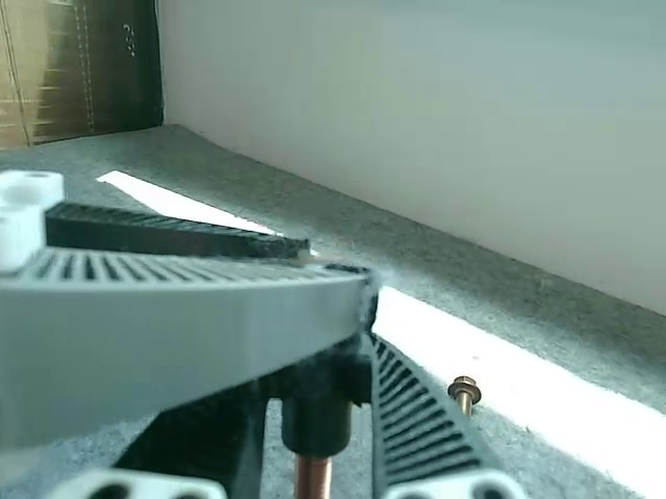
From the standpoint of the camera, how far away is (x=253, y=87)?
61.4 centimetres

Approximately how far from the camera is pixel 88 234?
106mm

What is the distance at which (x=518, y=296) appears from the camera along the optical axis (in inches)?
16.39

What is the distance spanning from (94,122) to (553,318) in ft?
2.178

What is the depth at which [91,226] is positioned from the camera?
106 millimetres

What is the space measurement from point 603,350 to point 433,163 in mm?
242

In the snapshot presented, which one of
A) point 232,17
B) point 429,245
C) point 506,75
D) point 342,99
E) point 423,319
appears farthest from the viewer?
point 232,17

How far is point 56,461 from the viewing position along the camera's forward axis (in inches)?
9.14

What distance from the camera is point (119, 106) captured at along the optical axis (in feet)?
2.320

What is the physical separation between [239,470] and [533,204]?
0.431m

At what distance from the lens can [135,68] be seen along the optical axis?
700 mm

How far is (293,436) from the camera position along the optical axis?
0.114 m

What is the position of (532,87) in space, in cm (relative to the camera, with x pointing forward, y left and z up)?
(41.9, -16.6, 14.5)

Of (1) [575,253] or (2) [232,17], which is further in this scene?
(2) [232,17]

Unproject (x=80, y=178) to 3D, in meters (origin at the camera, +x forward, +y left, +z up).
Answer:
(0.531, 0.298, 0.081)

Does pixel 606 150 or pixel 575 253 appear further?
pixel 575 253

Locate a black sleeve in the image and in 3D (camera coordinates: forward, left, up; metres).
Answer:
(313, 409), at (0.109, 0.007, -0.037)

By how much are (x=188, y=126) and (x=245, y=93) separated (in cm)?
14.0
